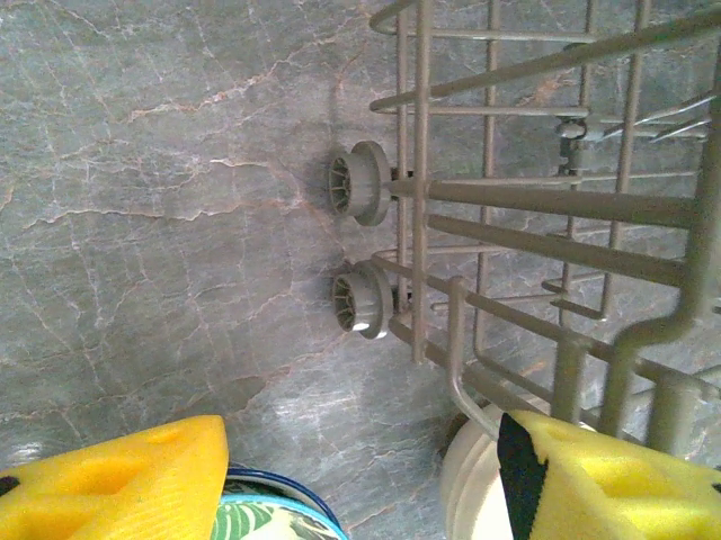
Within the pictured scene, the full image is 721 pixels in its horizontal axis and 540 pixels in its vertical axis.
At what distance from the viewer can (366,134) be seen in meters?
0.21

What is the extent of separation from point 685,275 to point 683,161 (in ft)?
1.02

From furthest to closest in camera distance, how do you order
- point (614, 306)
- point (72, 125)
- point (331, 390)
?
1. point (614, 306)
2. point (331, 390)
3. point (72, 125)

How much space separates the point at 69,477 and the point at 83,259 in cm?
12.4

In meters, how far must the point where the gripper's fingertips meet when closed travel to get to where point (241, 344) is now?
0.12

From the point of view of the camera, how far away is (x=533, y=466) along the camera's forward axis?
75 mm

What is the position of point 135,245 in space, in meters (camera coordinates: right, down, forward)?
(-0.088, -0.010, 0.177)

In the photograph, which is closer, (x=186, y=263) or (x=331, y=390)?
(x=186, y=263)

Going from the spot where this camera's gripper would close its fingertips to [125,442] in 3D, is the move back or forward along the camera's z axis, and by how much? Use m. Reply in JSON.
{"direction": "back", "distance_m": 0.017}

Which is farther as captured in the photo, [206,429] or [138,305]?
[138,305]

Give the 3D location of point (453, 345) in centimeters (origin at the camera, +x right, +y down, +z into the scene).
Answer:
(2.8, 2.1, 12.4)

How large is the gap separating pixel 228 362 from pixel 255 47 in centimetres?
13.6

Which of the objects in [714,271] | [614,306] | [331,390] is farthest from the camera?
[614,306]

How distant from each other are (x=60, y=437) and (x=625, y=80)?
1.158ft

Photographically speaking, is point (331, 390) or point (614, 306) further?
point (614, 306)

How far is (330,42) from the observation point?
192 millimetres

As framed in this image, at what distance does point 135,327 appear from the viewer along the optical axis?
0.18m

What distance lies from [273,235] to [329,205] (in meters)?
0.03

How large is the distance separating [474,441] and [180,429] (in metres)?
0.18

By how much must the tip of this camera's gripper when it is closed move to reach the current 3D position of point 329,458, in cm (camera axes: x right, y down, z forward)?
(-1.5, 6.5, 14.1)

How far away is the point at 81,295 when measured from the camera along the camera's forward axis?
0.17 m

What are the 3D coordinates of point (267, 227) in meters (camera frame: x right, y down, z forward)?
(-0.039, -0.019, 0.197)

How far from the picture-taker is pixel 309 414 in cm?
22.5

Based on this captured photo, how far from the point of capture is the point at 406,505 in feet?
0.86

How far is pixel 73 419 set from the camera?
0.18 m

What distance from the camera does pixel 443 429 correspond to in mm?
264

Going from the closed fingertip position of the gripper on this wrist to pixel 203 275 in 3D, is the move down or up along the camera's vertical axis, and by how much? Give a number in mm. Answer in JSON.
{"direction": "up", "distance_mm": 33}
